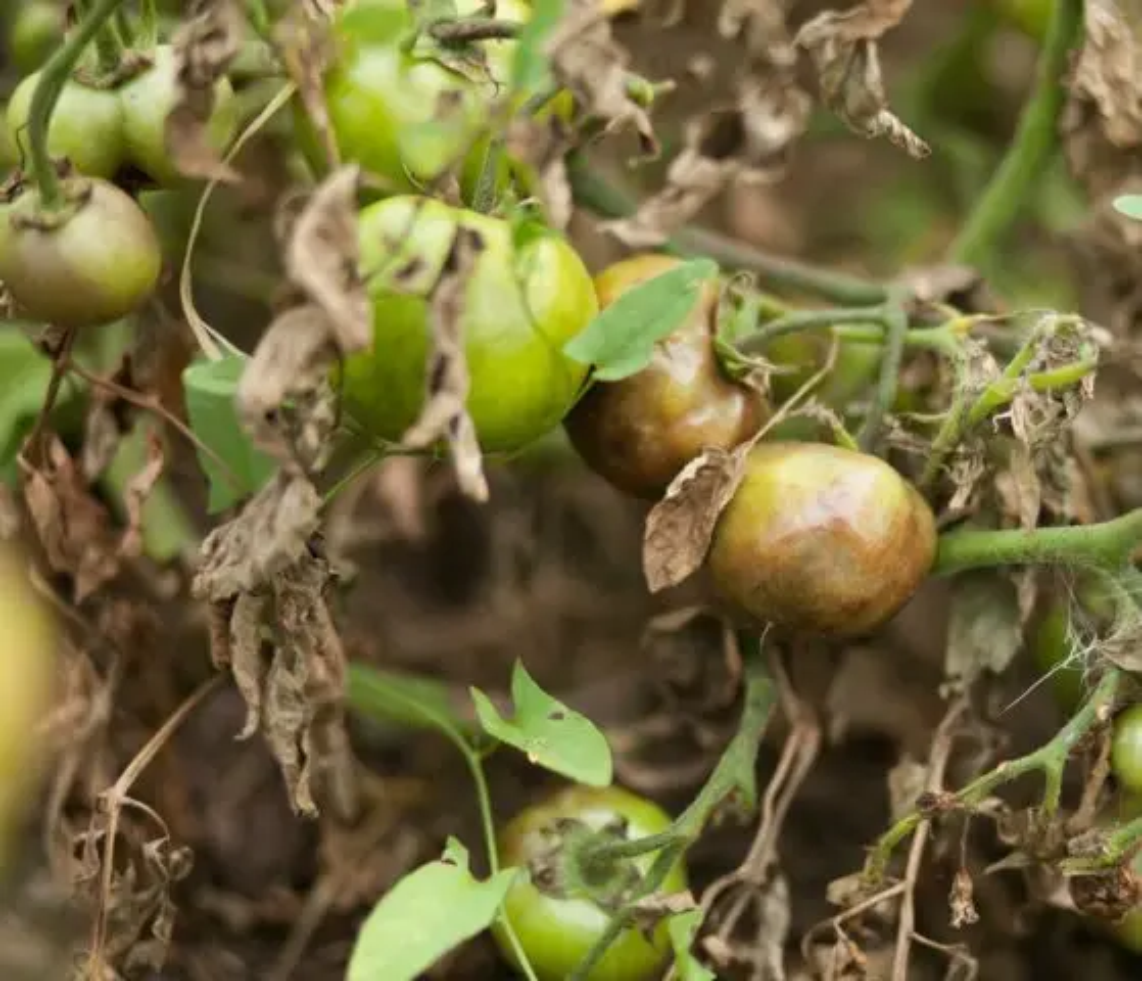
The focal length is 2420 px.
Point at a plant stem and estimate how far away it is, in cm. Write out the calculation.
Position in the image: (728, 248)
Edge pixels: (568, 178), (883, 301)
Size in the image = √((883 - 568)² + (301 - 178)²) = 338 px
Real size ≈ 10.2 cm
Distance from the camera = focal length × real size / size in the image = 2420 × 10.2 / 338 = 73.0 cm
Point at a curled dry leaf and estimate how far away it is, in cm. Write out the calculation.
Position in the image: (452, 370)
Edge pixels: (460, 227), (460, 489)
Size in the image = 489 - 227 = 262 px
Real size ≈ 5.8 cm
Distance from the camera = focal length × real size / size in the image = 2420 × 5.8 / 262 = 53.6 cm
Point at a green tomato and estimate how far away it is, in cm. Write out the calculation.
Position in the image: (491, 323)
Edge pixels: (362, 254), (577, 391)
Size in the image = √((577 - 362)² + (391 - 254)²) = 255 px
Real size ≈ 6.0 cm
Distance from the camera = focal length × real size / size in the image = 2420 × 6.0 / 255 = 56.9 cm
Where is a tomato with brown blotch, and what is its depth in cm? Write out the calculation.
Position in the image: (662, 397)
Edge pixels: (642, 497), (679, 260)
Size in the image = √((679 - 642)² + (497 - 260)²) = 240 px
Real size ≈ 6.3 cm
Distance from the camera = focal length × real size / size in the image = 2420 × 6.3 / 240 = 63.5 cm
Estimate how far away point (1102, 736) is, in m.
0.620
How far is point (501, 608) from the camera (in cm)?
87.0
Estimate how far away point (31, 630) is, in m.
0.694
